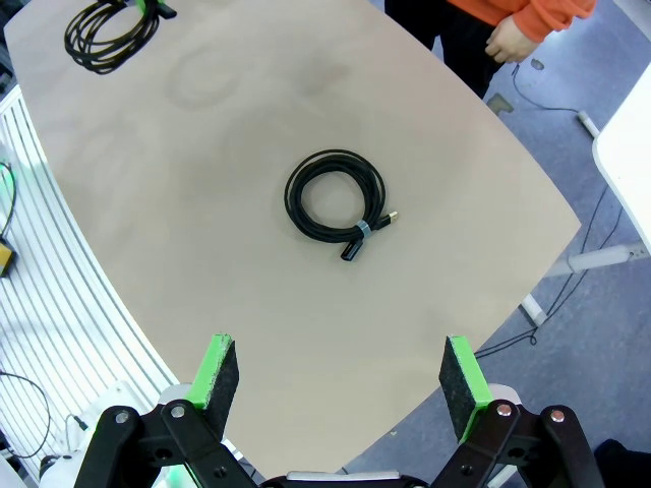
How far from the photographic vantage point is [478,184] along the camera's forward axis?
49.3 cm

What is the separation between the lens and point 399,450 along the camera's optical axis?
1.29m

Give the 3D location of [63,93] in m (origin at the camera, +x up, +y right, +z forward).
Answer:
(0.287, -0.472, 0.494)

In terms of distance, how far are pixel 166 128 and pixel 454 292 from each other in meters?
0.47

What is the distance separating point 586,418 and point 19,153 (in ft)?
7.49

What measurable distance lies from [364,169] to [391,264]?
5.05 inches

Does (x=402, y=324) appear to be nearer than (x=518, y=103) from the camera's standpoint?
Yes

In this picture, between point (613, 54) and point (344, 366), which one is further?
point (613, 54)

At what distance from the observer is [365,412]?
0.44 m

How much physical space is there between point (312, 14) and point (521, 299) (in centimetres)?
55.5

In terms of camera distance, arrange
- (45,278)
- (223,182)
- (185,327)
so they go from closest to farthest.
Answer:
(185,327), (223,182), (45,278)

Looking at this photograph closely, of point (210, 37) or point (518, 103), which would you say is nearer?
point (210, 37)

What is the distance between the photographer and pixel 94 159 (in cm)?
47.7

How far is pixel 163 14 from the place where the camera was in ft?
1.09

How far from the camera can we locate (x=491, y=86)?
1.51 m

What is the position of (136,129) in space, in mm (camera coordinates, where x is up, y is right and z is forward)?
(187, -288, 486)

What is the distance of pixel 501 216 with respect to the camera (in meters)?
0.49

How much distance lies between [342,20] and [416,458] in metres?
1.46

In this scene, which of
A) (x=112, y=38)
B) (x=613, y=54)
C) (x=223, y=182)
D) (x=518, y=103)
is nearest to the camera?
(x=223, y=182)

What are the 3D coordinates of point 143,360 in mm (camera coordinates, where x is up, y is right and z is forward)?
(-188, -322, 575)

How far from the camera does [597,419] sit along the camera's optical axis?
129.6cm

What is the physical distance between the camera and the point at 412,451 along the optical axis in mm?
1289

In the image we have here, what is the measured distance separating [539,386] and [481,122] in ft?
4.26
